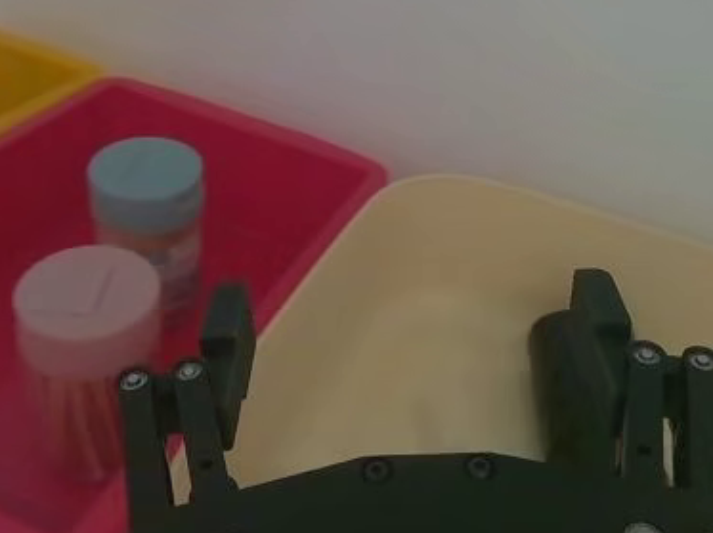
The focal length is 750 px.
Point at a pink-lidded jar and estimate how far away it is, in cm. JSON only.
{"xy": [86, 314], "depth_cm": 25.7}
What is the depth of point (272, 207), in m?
0.408
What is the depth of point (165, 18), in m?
0.450
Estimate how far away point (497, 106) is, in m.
0.392
